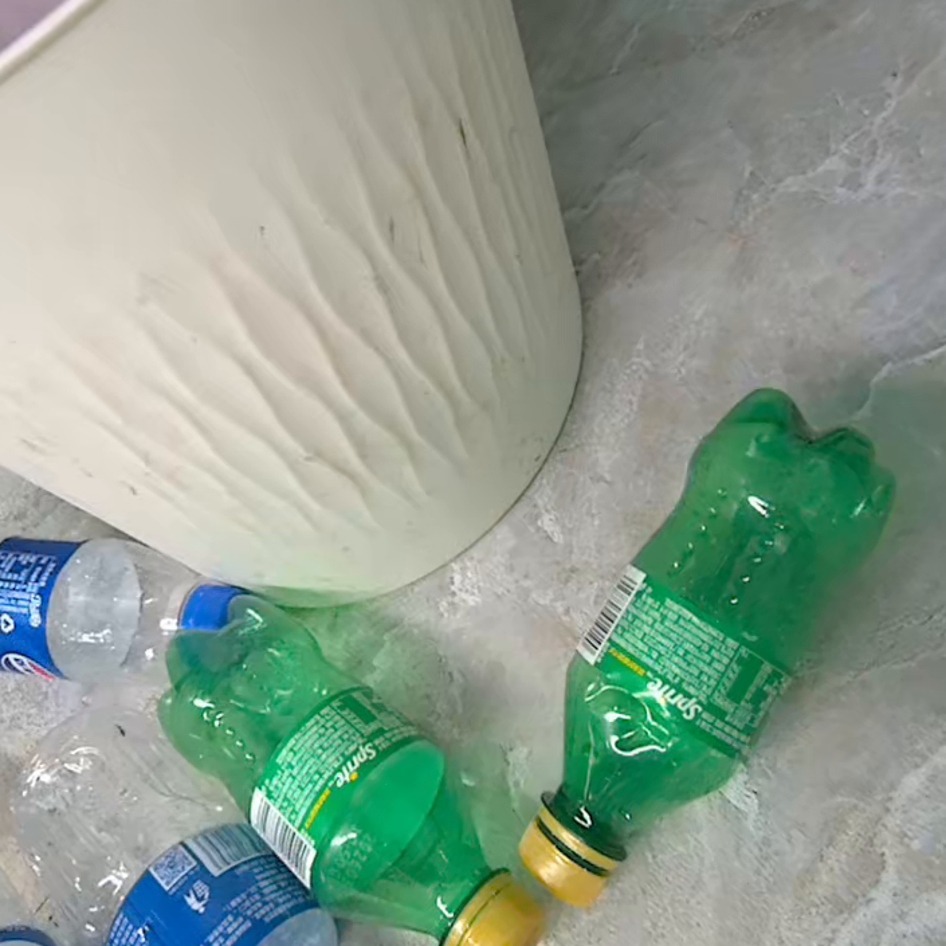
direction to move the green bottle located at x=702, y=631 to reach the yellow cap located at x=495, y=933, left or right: left
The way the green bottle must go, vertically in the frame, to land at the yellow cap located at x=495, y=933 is down.
